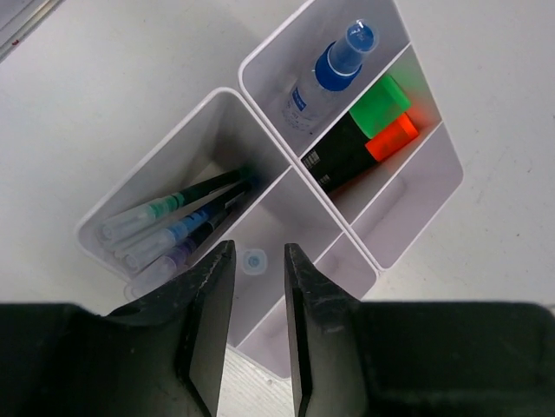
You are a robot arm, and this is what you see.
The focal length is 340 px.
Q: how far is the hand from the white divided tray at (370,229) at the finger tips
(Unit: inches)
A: 7.0 inches
